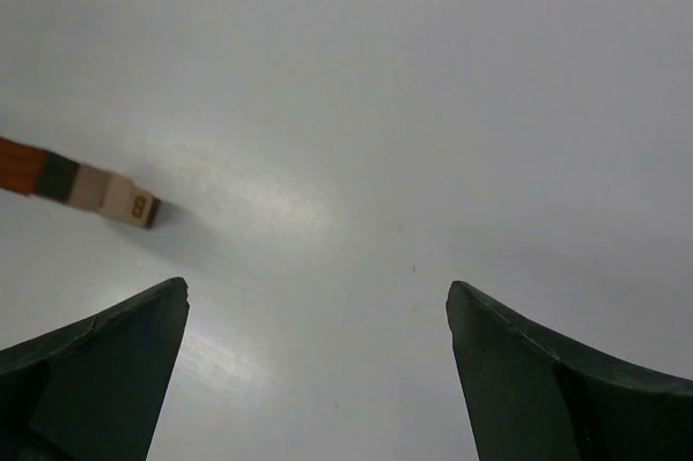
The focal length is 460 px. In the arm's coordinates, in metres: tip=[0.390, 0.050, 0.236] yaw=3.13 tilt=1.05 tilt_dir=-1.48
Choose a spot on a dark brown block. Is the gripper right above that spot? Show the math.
Dark brown block: pixel (2, 163)
Where the gripper would land: (378, 301)
Offset right in the picture ≈ -0.221 m
Offset up in the picture ≈ 0.084 m
Picture right, in the arm's axes = (cos(yaw), sin(yaw)) = (cos(3.13), sin(3.13)) = (-1.000, 0.012)
Picture up, in the arm's axes = (-sin(yaw), cos(yaw)) = (-0.012, -1.000)
Move = offset right * picture right + offset up * picture up = -0.221 * (-1.000, 0.012) + 0.084 * (-0.012, -1.000) = (0.220, -0.087) m
Target = tip + move = (0.390, 0.050) + (0.220, -0.087) = (0.610, -0.037) m
Distance to move = sqrt(0.220^2 + (-0.087)^2) = 0.237 m
Lined up (within 0.02 m)? 0.237 >= 0.02, so no
